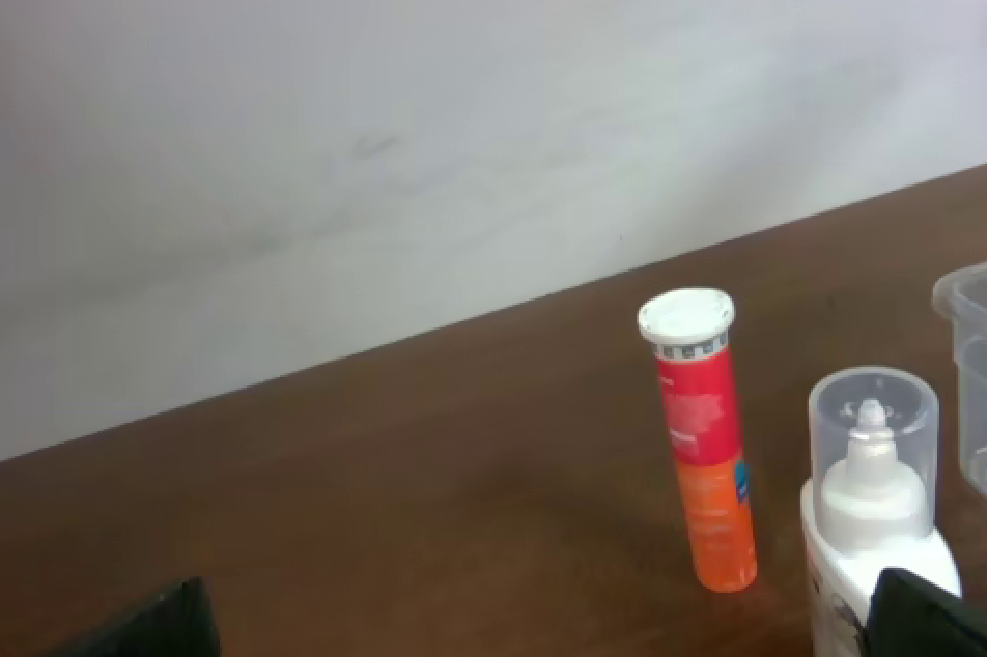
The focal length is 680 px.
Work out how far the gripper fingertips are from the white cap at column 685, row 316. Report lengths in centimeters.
16.3 centimeters, roughly.
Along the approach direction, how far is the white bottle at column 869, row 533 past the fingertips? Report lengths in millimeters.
The white bottle at column 869, row 533 is 72 millimeters ahead.
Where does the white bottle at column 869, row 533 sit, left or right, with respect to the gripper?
Right, judging by the image.
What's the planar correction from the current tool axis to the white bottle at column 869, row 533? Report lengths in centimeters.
It's 8.7 centimeters to the right and 4.7 centimeters down.
